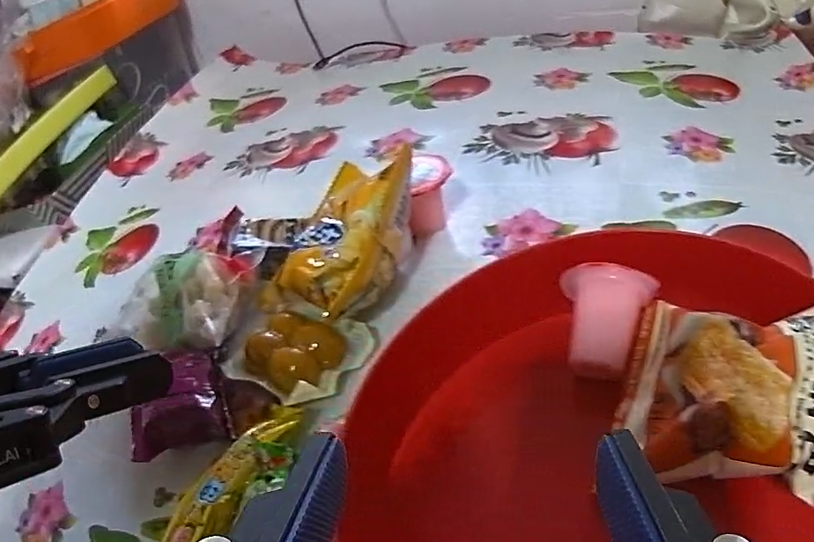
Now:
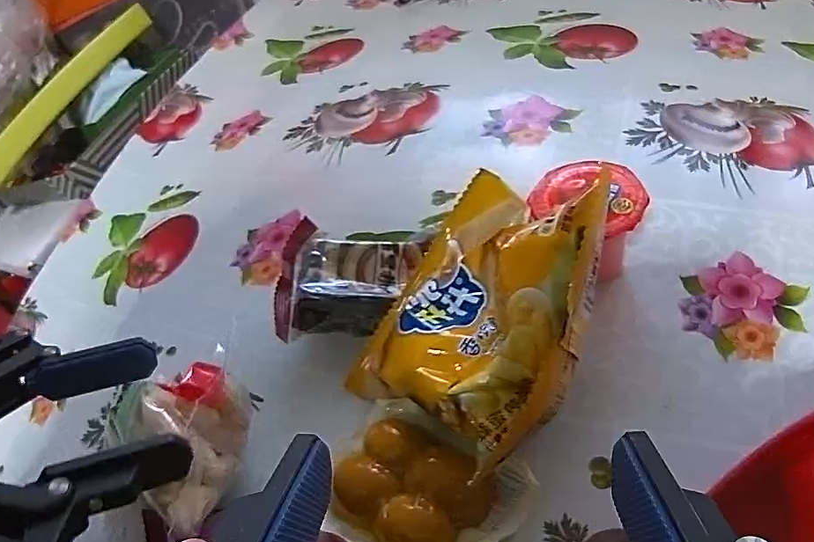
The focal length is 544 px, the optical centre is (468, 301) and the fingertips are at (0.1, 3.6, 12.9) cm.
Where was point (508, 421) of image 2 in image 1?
[346, 286]
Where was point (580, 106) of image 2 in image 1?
[436, 132]
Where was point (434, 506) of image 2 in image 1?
[306, 352]
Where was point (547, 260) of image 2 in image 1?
[370, 195]
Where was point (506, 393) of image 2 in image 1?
[347, 273]
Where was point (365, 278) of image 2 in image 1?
[275, 239]
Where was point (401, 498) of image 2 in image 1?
[286, 347]
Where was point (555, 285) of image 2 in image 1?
[375, 207]
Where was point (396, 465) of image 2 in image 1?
[285, 332]
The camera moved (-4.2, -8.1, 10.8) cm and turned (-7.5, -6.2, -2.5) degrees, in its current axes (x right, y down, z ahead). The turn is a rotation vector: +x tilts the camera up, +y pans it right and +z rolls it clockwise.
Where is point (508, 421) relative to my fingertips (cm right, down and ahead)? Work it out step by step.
In image 1: (346, 286)
Lens distortion: small
Corrected for the turn = (346, 286) rotated by (7.5, 6.2, 2.5) degrees = (408, 211)
Shift in y = 211 - 421 = -210 px
Pixels from centre = 211 - 301 = -90 px
Depth = (focal length × move down - pixels from centre × move ahead) / shift = (544 × (-8.1) - (-90) × 10.8) / (-210) = (-4406.4 - (-972)) / (-210) = -3434.4 / (-210) = 16.4 cm
Right of the camera = (x - centre x) × depth / focal length = (508 - 468) × 16.4 / 544 = 1.2 cm
Down from the camera = (y - centre y) × depth / focal length = (421 - 301) × 16.4 / 544 = 3.6 cm
Offset = (right, down, depth) - fingertips = (1.2, 3.6, 16.4) - (0.1, 3.6, 12.9) = (1.1, 0.0, 3.5) cm
Between the fingers? no
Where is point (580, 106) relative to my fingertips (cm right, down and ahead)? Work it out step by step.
In image 1: (436, 132)
Lens distortion: too large to triangulate
Depth by eye ≈ 32.0 cm
Right of the camera ≈ 7.0 cm
Down from the camera ≈ -12.3 cm
Offset = (right, down, depth) - fingertips = (7.0, -12.3, 32.0) - (0.1, 3.6, 12.9) = (6.9, -15.9, 19.1) cm
Between the fingers? no
